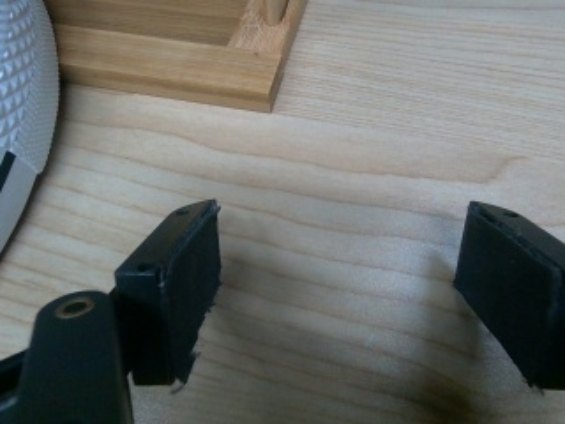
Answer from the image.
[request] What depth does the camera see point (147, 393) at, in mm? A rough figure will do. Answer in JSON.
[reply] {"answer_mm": 93}
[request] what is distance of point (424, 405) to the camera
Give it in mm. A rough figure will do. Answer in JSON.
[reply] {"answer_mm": 91}
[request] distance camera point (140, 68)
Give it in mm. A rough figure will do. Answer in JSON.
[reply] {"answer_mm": 138}
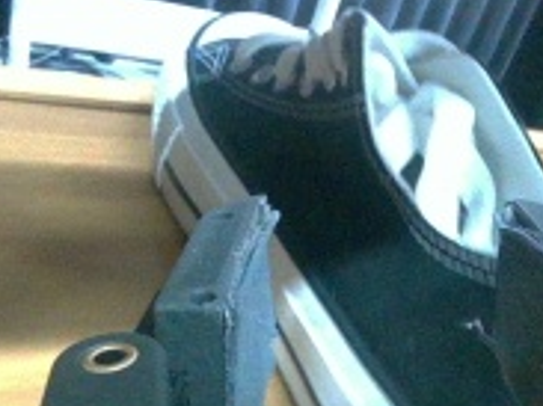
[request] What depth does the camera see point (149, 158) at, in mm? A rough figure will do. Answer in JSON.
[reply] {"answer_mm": 249}
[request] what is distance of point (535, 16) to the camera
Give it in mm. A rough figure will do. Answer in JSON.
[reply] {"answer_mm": 1512}
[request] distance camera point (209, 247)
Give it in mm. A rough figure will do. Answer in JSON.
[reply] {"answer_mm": 91}
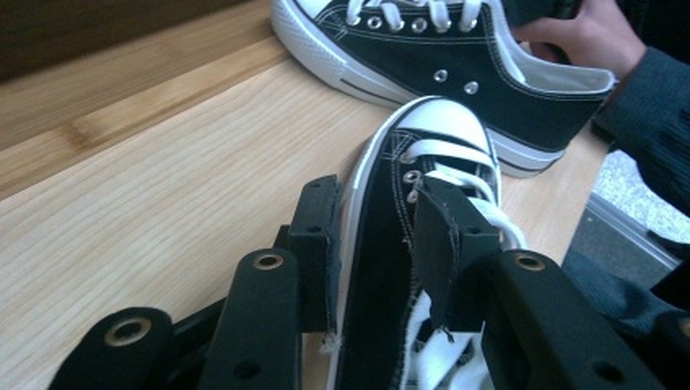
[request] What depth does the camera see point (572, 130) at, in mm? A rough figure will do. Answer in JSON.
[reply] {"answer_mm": 237}
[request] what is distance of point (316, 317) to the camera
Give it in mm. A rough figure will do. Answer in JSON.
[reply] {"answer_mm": 83}
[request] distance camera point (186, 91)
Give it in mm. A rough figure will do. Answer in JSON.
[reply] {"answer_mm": 235}
